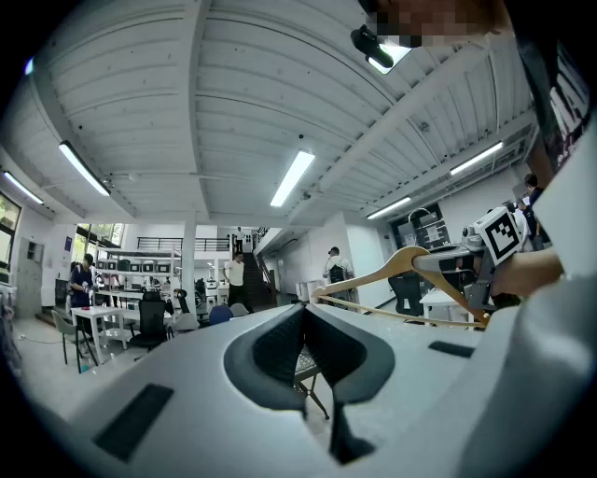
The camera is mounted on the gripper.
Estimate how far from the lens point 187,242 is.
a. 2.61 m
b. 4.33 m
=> a
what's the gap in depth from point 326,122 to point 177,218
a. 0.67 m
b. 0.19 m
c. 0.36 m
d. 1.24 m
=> d
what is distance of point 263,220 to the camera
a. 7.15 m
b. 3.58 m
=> b
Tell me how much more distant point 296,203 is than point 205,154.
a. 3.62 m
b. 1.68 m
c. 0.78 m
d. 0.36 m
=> b
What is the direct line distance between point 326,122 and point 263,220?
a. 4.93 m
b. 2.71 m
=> b
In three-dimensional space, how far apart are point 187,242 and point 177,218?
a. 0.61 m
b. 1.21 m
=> a
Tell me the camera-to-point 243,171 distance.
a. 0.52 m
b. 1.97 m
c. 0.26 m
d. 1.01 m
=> b
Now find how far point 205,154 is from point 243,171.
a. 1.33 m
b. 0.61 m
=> b
